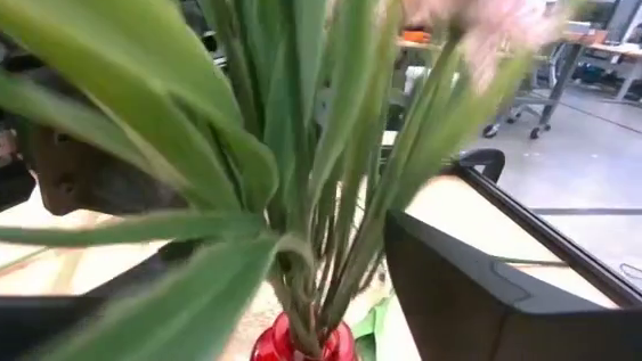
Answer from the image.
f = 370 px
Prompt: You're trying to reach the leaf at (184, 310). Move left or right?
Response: Left

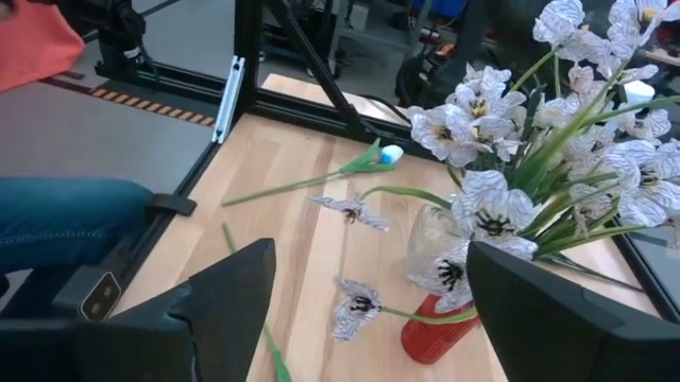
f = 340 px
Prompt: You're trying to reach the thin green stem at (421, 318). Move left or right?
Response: Right

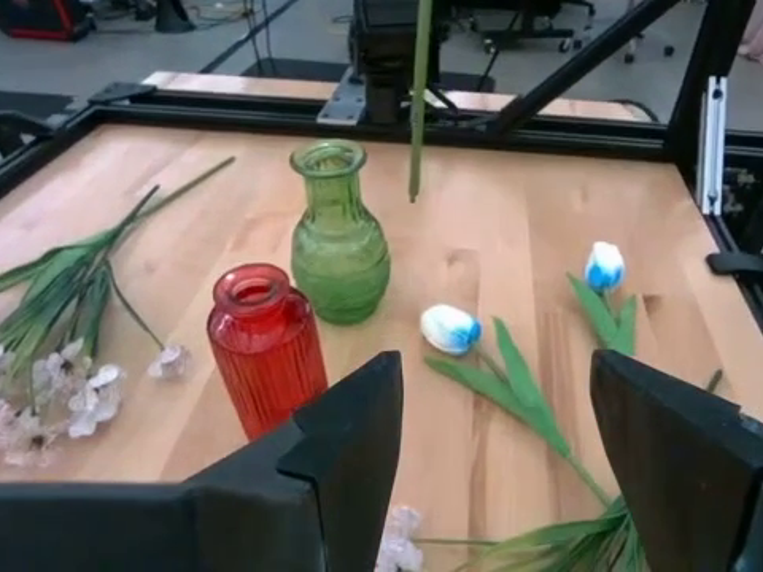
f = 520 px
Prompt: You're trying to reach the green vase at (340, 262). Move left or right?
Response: Left

